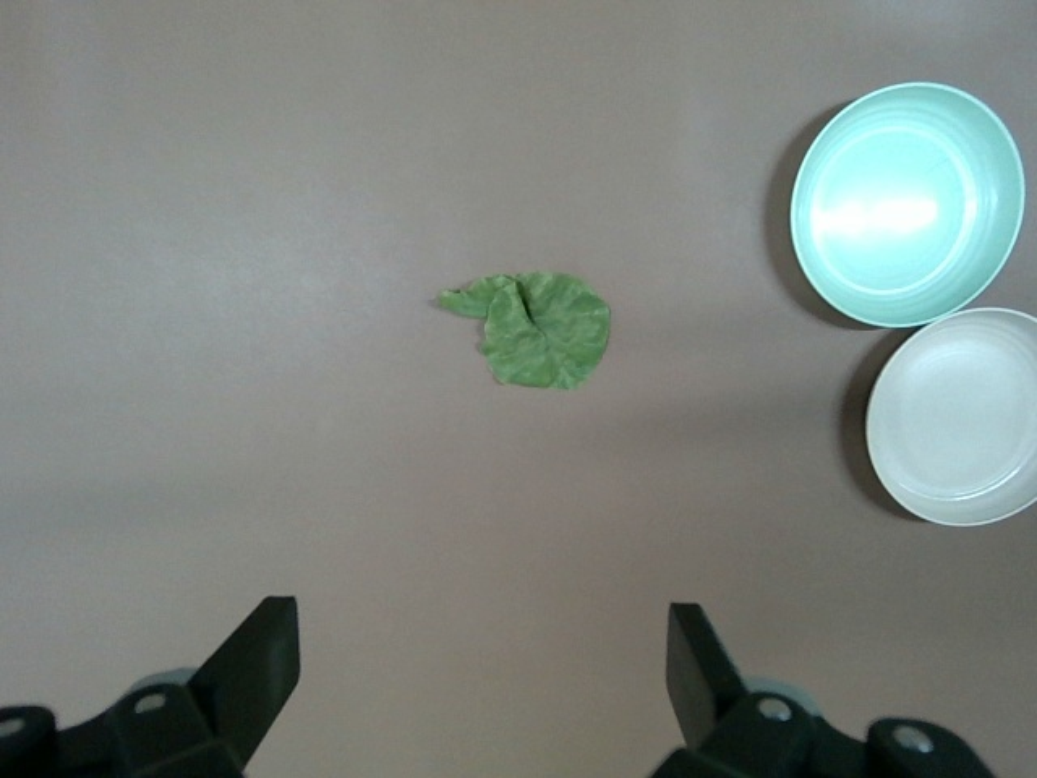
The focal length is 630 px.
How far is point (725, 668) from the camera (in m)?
0.119
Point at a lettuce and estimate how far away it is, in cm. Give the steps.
Location: (535, 329)
Opposite edges: (524, 274), (524, 386)
Size in pixels = 386 − 274 = 112 px
Physical size ≈ 9.7 cm
Depth = focal length × physical size / size in pixels = 630 × 9.7 / 112 = 54.6 cm
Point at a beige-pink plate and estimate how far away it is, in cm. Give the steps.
Location: (960, 415)
Opposite edges: (951, 316), (951, 525)
Size in pixels = 525 − 316 = 209 px
Physical size ≈ 19.0 cm
Depth = focal length × physical size / size in pixels = 630 × 19.0 / 209 = 57.3 cm
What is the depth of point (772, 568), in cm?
59.7
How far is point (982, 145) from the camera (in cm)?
52.3
